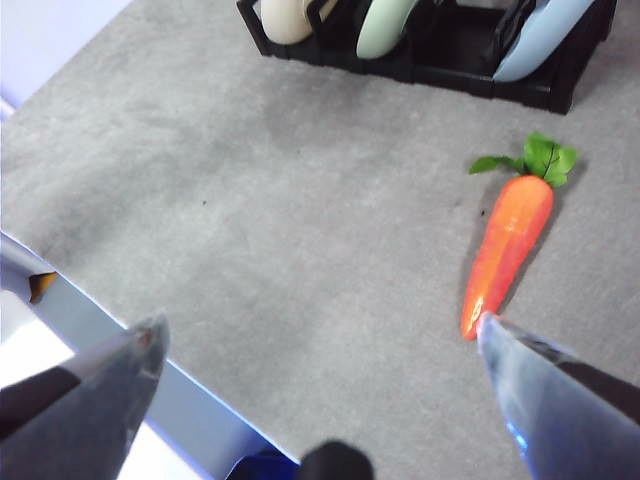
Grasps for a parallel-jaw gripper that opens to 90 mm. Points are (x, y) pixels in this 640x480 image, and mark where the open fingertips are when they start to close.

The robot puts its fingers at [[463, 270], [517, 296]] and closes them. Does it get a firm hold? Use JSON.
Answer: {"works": true}

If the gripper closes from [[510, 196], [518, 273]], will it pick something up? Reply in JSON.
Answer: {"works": false, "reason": "slips"}

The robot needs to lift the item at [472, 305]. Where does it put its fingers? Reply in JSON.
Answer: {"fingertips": [[466, 249], [534, 275]]}

